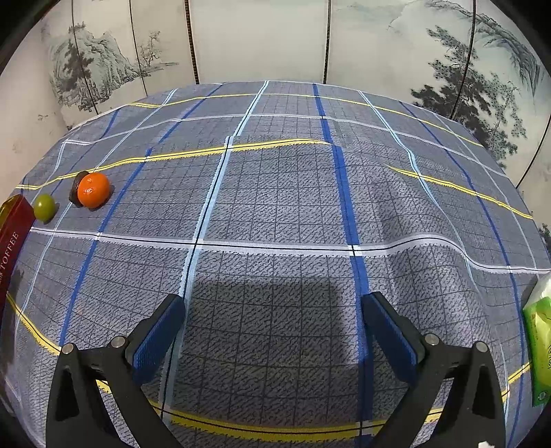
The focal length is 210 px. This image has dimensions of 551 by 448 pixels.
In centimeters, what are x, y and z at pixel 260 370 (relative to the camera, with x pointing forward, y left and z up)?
(9.0, 0.7, -6.8)

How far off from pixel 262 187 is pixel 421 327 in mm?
149

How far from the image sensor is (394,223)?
0.130m

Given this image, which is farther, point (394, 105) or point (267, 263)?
point (394, 105)

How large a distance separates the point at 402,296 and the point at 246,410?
0.106 m

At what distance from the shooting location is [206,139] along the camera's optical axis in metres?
0.219

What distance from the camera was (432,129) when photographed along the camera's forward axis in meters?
0.276

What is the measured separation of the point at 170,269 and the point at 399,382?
153 millimetres

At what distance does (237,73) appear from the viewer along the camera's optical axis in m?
0.617

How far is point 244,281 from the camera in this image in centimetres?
11.9

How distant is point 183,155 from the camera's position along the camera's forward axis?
0.201 meters

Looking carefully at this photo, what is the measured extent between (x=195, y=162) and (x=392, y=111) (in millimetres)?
352

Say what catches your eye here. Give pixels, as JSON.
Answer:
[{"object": "dark fruit", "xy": [75, 195]}]

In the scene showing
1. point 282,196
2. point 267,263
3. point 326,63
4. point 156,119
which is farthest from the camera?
point 326,63

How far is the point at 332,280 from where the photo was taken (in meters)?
0.119

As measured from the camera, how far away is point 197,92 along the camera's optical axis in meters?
0.357

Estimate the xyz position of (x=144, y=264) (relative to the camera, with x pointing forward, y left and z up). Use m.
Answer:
(0.125, 0.089, -0.021)

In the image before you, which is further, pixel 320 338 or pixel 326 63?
pixel 326 63
